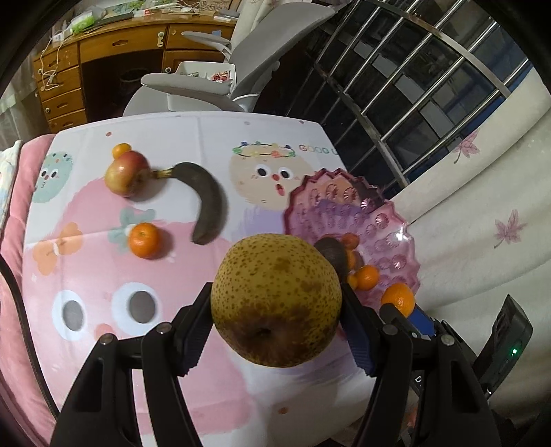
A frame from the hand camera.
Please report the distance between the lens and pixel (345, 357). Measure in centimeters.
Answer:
About 27.2 centimeters.
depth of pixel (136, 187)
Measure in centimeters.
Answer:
24.2 centimeters or so.
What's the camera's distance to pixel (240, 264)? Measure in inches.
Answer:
It's roughly 3.3 inches from the lens.
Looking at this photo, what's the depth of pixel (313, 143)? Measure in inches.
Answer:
18.6 inches or so.
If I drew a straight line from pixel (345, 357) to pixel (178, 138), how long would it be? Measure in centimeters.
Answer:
They're about 47.3 centimeters apart.
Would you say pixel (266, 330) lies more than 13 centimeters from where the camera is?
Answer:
no
